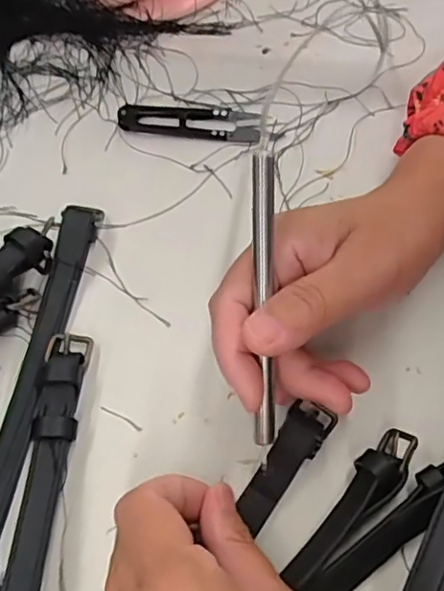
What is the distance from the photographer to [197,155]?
1.170 ft

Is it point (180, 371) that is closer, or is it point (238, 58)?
point (180, 371)

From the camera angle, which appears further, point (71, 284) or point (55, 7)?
point (55, 7)

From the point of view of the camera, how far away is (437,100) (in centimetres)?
30.2

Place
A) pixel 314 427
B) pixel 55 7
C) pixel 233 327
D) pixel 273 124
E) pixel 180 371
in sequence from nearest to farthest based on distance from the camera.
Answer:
pixel 233 327, pixel 314 427, pixel 180 371, pixel 273 124, pixel 55 7

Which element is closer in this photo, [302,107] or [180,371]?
[180,371]

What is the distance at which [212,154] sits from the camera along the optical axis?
35.6 cm

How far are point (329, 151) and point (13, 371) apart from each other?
21.9cm

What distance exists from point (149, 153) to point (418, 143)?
0.161m

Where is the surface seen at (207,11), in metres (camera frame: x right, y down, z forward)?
(-0.009, -0.200, 0.405)

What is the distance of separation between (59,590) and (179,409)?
0.093 metres

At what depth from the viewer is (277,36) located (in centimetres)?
38.5

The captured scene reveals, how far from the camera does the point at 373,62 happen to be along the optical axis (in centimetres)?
36.6

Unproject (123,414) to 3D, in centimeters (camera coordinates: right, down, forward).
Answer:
(-4.8, 5.9, 29.2)

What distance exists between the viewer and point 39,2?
406 mm

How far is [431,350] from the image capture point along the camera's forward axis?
11.64 inches

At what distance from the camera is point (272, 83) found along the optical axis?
1.206ft

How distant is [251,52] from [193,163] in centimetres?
9.0

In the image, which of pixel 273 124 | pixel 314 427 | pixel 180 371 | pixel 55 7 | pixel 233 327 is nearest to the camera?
pixel 233 327

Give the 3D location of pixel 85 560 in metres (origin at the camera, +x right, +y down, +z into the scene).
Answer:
(-0.060, 0.118, 0.263)

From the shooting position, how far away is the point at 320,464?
272mm

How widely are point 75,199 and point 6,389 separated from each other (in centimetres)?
11.6

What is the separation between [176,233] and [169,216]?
0.040 ft
